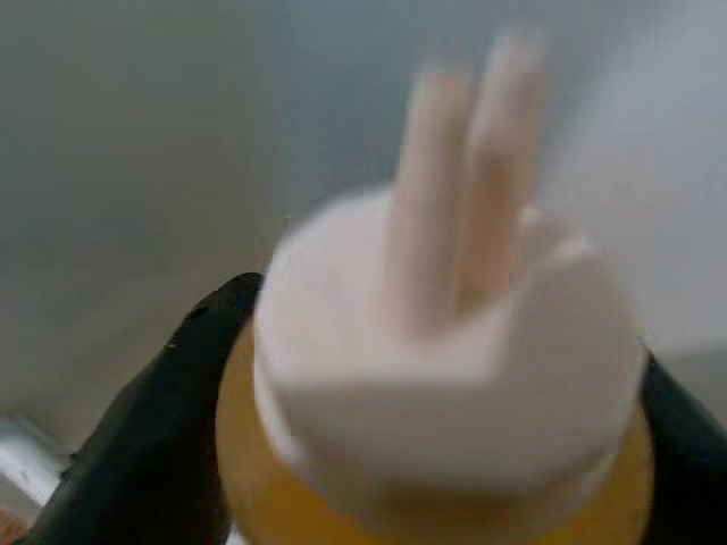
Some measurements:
Estimate the true distance between point <676, 385> and point <252, 405>. Answer in cm. Don't use digits.
Six centimetres
How far away does point <676, 385> sit from the point where this was shot? Answer in cm. Don't use digits.
Seven centimetres
Point <186, 430> is how far from the camera? Answer in cm. Don't use digits.
Six centimetres
Report the depth value at point <182, 427>. Answer in cm. Don't use digits.
Six centimetres
What's the depth of point <252, 405> in this frame? Answer in cm. Don't use digits.
Six centimetres
